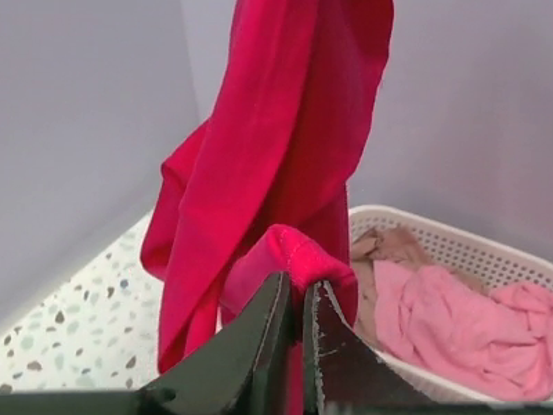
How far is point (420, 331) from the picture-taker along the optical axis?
66.3cm

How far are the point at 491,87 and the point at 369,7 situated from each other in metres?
0.417

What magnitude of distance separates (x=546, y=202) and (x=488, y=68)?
0.644ft

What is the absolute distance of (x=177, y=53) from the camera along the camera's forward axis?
2.903ft

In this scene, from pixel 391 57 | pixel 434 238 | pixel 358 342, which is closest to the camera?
pixel 358 342

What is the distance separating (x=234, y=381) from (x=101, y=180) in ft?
2.696

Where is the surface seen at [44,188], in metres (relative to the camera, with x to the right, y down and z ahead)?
(-0.316, -0.026, 0.770)

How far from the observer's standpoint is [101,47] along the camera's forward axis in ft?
2.483

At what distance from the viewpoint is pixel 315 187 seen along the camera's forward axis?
26.2cm

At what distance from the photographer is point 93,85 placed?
30.38 inches

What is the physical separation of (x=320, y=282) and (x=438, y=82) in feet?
1.951

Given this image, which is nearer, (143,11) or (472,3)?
(472,3)

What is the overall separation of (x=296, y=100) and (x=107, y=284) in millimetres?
649

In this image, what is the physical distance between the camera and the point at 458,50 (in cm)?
62.5

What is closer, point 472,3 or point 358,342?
point 358,342

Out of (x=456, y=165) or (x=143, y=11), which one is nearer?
(x=456, y=165)

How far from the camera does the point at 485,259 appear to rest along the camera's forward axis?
75.0 centimetres

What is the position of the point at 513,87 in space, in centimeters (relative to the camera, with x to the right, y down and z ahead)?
(28.0, -14.1, 60.8)

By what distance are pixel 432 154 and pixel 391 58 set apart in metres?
0.145

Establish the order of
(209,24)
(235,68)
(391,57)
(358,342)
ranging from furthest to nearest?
1. (209,24)
2. (391,57)
3. (235,68)
4. (358,342)

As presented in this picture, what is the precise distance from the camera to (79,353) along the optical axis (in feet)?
2.433

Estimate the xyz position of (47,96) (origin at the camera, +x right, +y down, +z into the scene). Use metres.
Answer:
(-0.292, -0.143, 0.716)

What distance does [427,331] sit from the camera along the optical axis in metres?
0.659
